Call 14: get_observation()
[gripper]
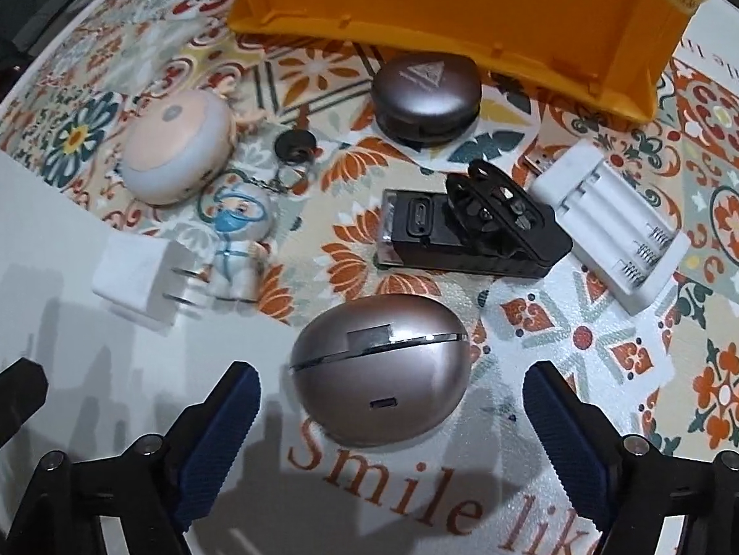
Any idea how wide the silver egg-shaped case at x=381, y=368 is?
2.4 inches

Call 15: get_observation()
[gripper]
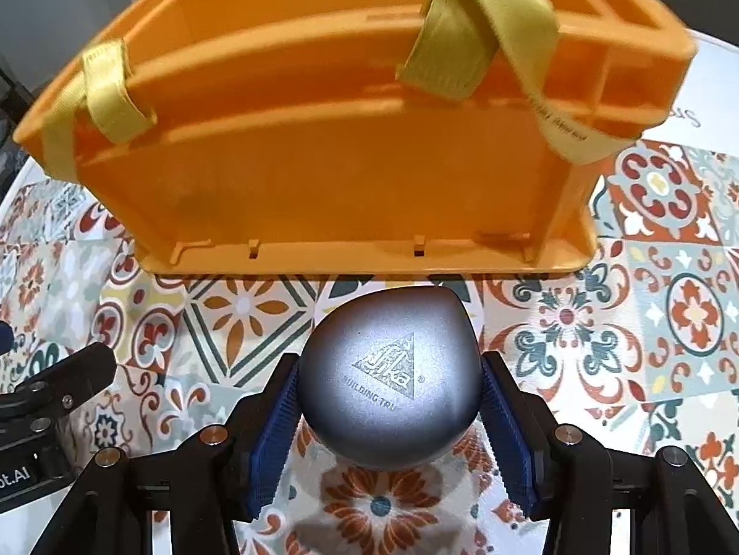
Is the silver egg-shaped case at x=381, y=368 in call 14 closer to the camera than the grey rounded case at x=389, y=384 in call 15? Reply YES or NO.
NO

